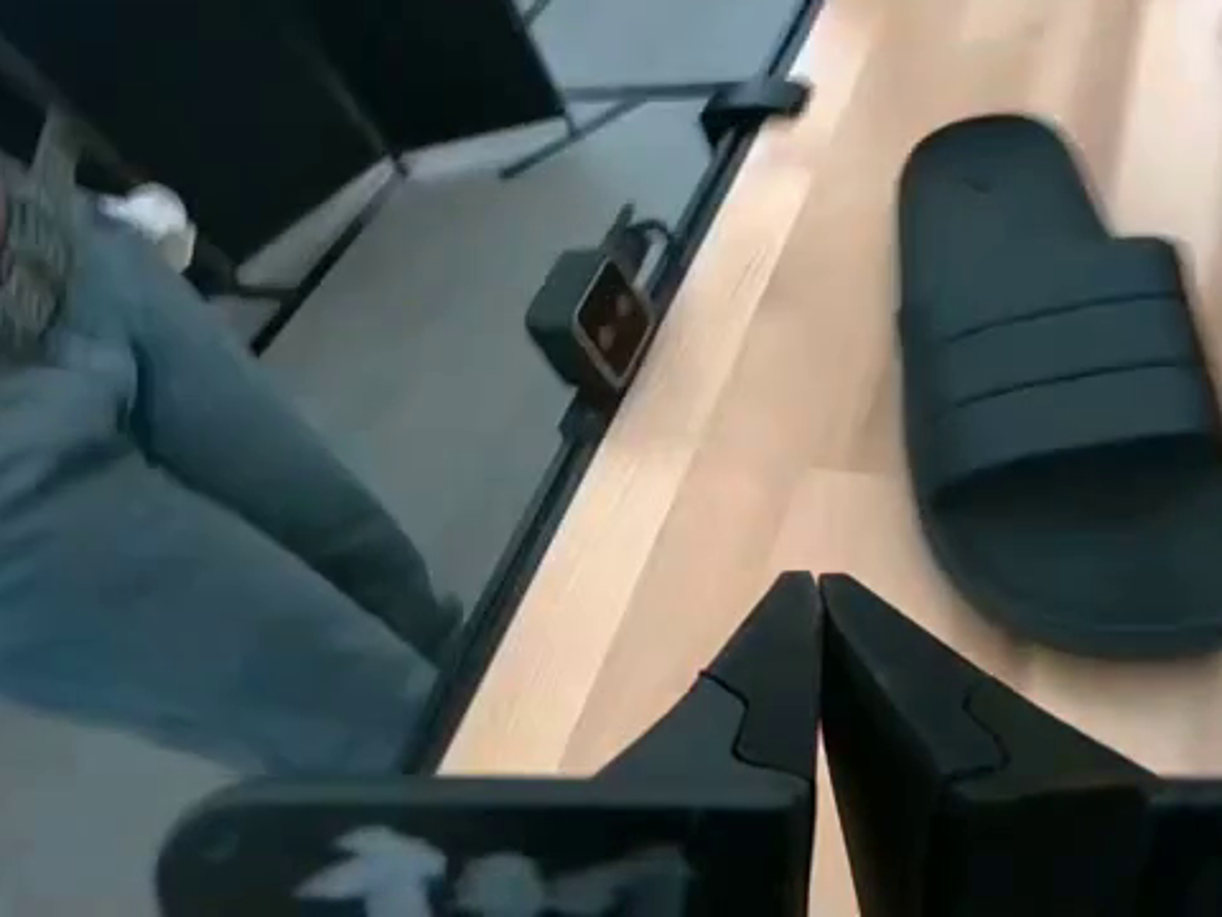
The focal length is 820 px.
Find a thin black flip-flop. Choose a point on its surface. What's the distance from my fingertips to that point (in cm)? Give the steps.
Where the fingertips would meet: at (812, 603), depth ≈ 10.9 cm
Thin black flip-flop: at (1088, 526), depth ≈ 24.6 cm
Forward = object depth - fingertip depth = 24.6 - 10.9 = 13.7 cm
Right of the fingertips ≈ 9.6 cm
Down from the fingertips ≈ 0.0 cm
Distance = √(forward² + right² + down²) = √(13.7² + 9.6² + 0.0²) = 16.7 cm
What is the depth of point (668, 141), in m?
1.975
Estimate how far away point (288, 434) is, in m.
0.766
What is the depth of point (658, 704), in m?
0.287
